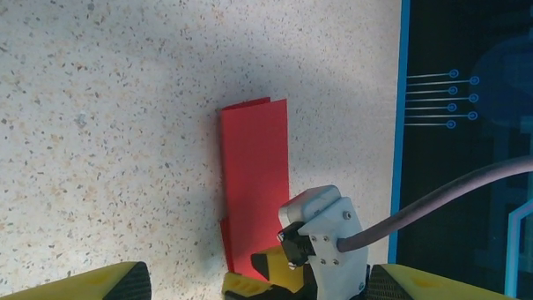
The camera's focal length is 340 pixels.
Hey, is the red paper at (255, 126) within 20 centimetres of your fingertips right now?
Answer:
No.
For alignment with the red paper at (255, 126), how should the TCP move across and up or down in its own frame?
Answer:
0.4 centimetres to the left, 5.3 centimetres down.
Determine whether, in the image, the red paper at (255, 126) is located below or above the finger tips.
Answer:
Above.
